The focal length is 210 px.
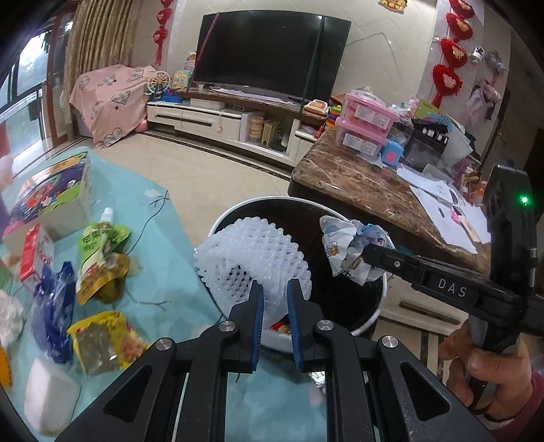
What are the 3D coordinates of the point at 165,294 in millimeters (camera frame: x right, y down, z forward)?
(-105, 59, 184)

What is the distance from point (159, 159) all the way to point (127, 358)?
1604mm

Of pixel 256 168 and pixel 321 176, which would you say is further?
pixel 256 168

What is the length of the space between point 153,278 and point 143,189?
182mm

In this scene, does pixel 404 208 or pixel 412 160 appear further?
pixel 412 160

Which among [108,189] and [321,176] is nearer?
[108,189]

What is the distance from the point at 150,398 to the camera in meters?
0.04

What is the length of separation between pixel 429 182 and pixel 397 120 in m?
0.31

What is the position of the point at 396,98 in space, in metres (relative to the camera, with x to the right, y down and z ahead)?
(0.970, -1.075, 1.211)

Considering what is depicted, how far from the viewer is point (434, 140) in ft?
2.31

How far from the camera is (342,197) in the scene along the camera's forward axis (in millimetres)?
449

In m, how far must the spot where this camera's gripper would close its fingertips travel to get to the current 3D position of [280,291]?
0.009

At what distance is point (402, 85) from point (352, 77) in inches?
16.16

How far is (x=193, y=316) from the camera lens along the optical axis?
17.5cm

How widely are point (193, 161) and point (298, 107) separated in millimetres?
848

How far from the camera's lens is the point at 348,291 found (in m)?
0.26

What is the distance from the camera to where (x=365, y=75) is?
1195mm

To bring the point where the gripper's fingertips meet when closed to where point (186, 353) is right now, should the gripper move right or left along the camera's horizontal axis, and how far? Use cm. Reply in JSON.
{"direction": "left", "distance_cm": 3.2}

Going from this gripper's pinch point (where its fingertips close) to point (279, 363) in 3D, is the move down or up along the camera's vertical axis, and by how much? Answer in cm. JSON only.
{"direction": "down", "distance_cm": 7.7}

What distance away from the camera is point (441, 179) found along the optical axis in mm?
768

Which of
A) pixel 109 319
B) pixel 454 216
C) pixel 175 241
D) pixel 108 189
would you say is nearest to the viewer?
pixel 109 319

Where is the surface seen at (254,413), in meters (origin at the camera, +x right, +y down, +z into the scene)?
(-0.014, 0.141, 0.124)

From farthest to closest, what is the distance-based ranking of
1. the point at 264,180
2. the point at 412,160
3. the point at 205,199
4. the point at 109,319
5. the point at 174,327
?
the point at 264,180, the point at 205,199, the point at 412,160, the point at 174,327, the point at 109,319

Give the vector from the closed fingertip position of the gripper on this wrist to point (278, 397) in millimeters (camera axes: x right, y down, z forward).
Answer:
(5, 98, 6)

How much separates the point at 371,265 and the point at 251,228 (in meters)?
0.11

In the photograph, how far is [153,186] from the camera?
0.32m

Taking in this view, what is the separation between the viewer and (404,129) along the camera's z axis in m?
0.73
